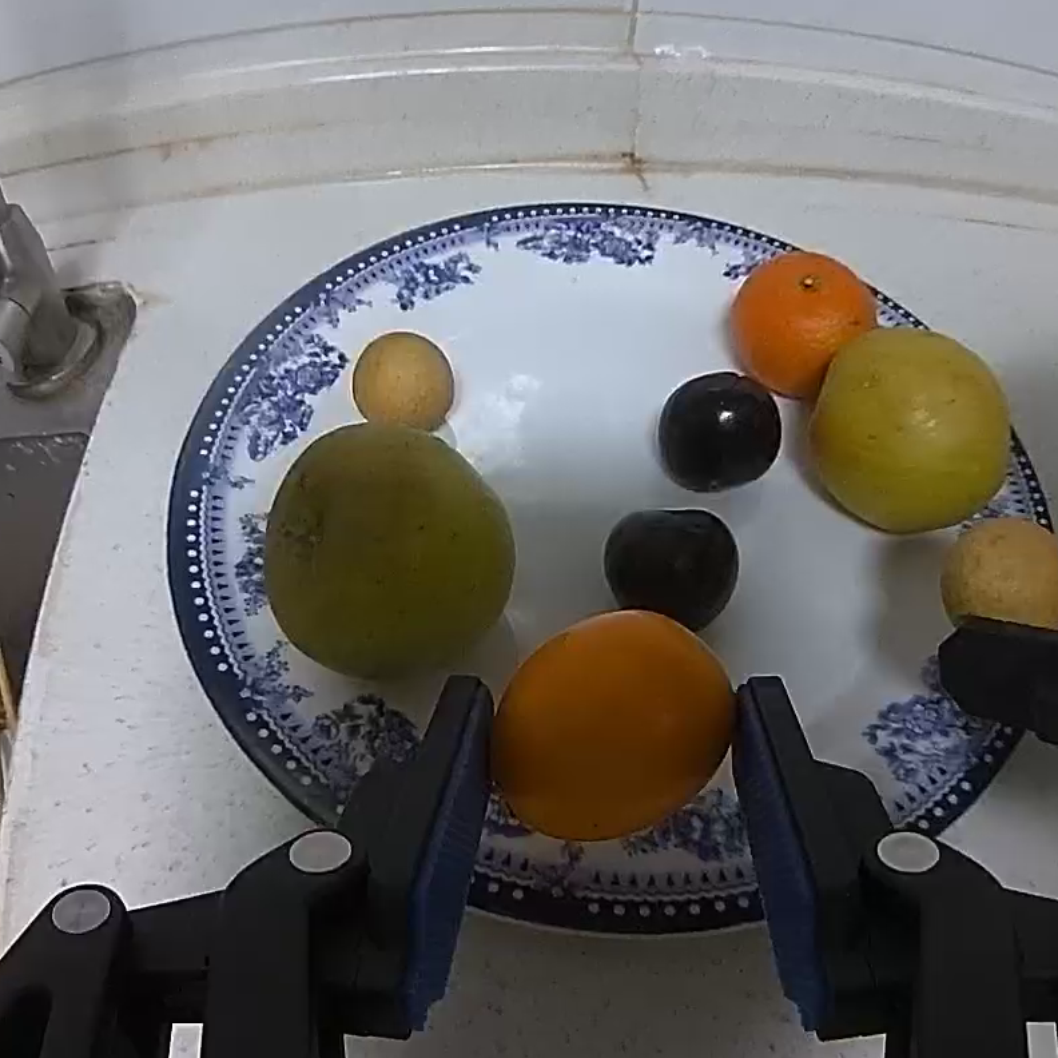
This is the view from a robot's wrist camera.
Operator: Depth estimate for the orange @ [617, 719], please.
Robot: 11 centimetres
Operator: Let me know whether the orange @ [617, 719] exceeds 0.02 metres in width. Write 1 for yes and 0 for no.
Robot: 1
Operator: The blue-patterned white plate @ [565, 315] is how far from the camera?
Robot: 24 centimetres
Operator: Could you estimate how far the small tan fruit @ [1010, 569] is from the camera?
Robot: 13 centimetres
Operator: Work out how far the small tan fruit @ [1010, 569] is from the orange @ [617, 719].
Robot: 8 centimetres
